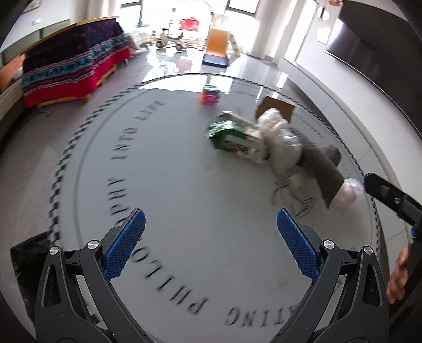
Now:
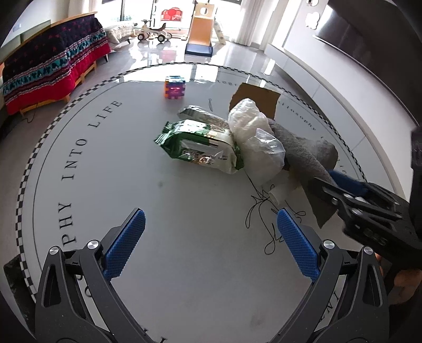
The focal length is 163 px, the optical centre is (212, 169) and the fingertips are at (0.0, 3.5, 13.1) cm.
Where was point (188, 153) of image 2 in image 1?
[231, 144]
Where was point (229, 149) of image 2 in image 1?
[261, 144]
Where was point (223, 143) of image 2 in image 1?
[256, 139]
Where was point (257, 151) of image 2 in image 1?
[281, 145]
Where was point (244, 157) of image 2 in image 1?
[271, 150]
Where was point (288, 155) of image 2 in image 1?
[303, 150]
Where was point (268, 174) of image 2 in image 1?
[288, 164]
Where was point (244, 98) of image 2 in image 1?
[269, 107]
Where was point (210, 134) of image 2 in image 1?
[246, 132]
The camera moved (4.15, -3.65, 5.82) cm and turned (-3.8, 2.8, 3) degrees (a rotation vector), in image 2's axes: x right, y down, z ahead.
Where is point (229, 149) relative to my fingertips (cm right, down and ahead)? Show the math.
Match in image 1: (261, 144)
Lens distortion: too large to triangulate
Depth ≈ 18.9 cm
Right of the camera = (x - centre x) · depth / focal length = (229 - 212) · 18.9 / 163 = 2.0 cm
Down from the camera = (y - centre y) · depth / focal length = (149 - 169) · 18.9 / 163 = -2.3 cm
Offset = (right, down, depth) - fingertips = (2.0, -2.3, 18.9) - (0.0, 3.5, 13.1) = (2.0, -5.8, 5.8) cm
If I closed now, would that point be between the fingertips? no
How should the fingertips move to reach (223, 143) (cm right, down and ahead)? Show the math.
Match in image 1: (256, 139)
Lens distortion: too large to triangulate
Depth ≈ 18.6 cm
Right of the camera = (x - centre x) · depth / focal length = (223 - 212) · 18.6 / 163 = 1.3 cm
Down from the camera = (y - centre y) · depth / focal length = (143 - 169) · 18.6 / 163 = -3.0 cm
Offset = (right, down, depth) - fingertips = (1.3, -3.0, 18.6) - (0.0, 3.5, 13.1) = (1.3, -6.5, 5.5) cm
If I closed now, would that point be between the fingertips? no
